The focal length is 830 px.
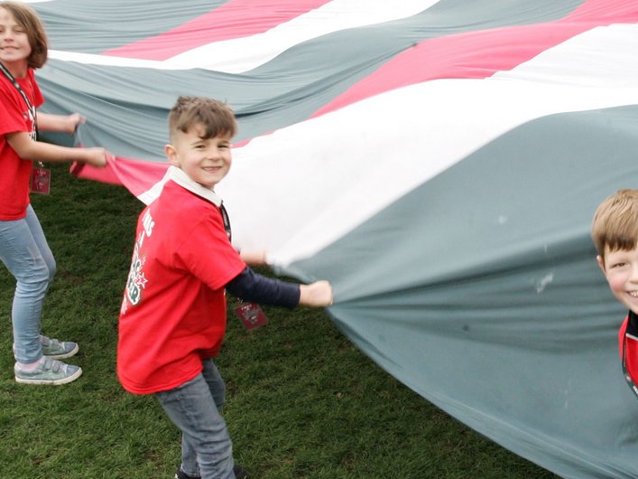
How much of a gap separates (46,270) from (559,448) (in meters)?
1.86

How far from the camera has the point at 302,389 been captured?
114 inches

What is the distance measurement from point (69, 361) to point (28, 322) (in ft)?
0.95

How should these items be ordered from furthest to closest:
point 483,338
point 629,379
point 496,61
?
1. point 496,61
2. point 483,338
3. point 629,379

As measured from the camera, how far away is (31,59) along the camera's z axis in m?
2.64

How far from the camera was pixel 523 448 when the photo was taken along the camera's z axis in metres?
1.72

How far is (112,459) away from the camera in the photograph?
2.57 meters

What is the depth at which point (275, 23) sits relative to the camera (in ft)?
11.6

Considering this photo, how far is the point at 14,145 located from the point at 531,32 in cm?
166

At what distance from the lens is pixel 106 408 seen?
2822 millimetres

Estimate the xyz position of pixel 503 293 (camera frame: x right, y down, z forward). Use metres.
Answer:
(0.41, 0.12, 1.80)

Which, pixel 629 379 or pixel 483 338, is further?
pixel 483 338

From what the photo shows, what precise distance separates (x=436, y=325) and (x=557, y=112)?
65 centimetres

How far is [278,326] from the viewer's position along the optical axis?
3.32 meters

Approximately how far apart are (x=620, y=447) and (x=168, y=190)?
1.09 metres

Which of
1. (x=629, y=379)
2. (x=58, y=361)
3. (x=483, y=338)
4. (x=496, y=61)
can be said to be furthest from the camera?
(x=58, y=361)

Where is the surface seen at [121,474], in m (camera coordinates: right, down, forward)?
(-0.56, 0.67, 2.50)

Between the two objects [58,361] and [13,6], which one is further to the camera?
[58,361]

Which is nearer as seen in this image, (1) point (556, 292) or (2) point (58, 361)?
(1) point (556, 292)

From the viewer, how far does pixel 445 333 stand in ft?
6.10

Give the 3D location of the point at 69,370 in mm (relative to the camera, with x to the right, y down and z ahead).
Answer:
(-837, 440, 2976)

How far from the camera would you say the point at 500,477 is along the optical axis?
95.9 inches

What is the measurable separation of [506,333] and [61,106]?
1.79 metres
